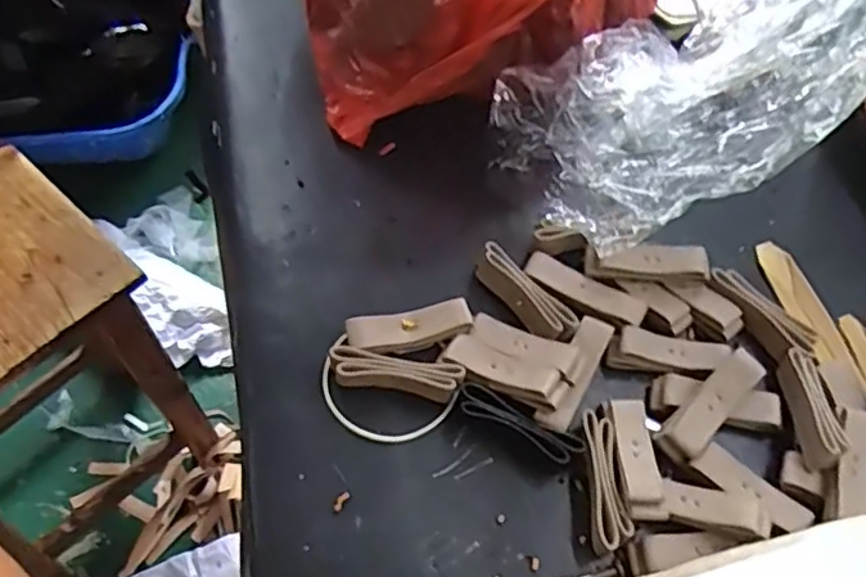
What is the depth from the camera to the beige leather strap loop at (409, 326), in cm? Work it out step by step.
Opposite edges: (347, 341), (473, 317)
Physical size across the line of sight ≈ 6.7 cm
Apparent size = √((473 - 347)² + (341 - 317)²) = 128 px
Focal length ≈ 720 px
Depth = focal length · physical size / apparent size = 720 · 6.7 / 128 = 37.7 cm
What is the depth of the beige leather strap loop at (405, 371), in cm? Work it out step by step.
Opposite edges: (329, 360), (462, 383)
Physical size across the line of sight ≈ 6.8 cm
Apparent size = √((462 - 329)² + (383 - 360)²) = 135 px
Depth = focal length · physical size / apparent size = 720 · 6.8 / 135 = 36.3 cm
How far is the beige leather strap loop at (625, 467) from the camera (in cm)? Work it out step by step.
Opposite edges: (606, 401), (628, 540)
Physical size across the line of sight ≈ 6.7 cm
Apparent size = √((628 - 606)² + (540 - 401)²) = 141 px
Depth = focal length · physical size / apparent size = 720 · 6.7 / 141 = 34.2 cm
